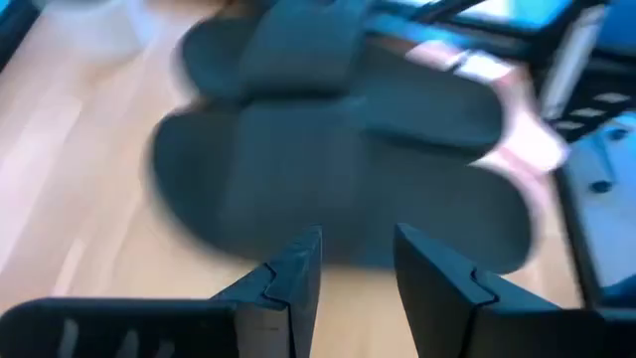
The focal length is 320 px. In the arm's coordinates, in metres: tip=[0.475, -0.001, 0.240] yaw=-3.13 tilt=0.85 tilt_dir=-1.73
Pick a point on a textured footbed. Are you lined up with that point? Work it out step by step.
Textured footbed: at (420, 100)
Spot straight below the gripper: (288, 313)
Gap right in the picture: about 0.072 m
Gap up in the picture: about 0.124 m
Picture right, in the arm's axes = (cos(yaw), sin(yaw)) = (cos(-3.13), sin(-3.13)) = (-1.000, -0.012)
Picture up, in the arm's axes = (-sin(yaw), cos(yaw)) = (0.012, -1.000)
Move = gap right * picture right + gap up * picture up = 0.072 * (-1.000, -0.012) + 0.124 * (0.012, -1.000) = (-0.071, -0.125) m
New position = tip + move = (0.475, -0.001) + (-0.071, -0.125) = (0.404, -0.126) m
Distance to move = sqrt((-0.071)^2 + (-0.125)^2) = 0.144 m
Lined up (within 0.02 m)? 0.144 >= 0.02, so no
